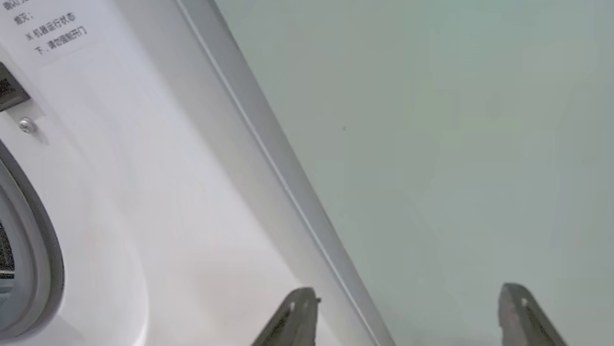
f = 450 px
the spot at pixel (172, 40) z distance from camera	23.9 centimetres
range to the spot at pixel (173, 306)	33.5 centimetres
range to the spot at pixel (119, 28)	22.8 centimetres
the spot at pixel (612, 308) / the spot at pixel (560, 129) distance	15.7 centimetres
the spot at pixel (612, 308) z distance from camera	27.5 centimetres
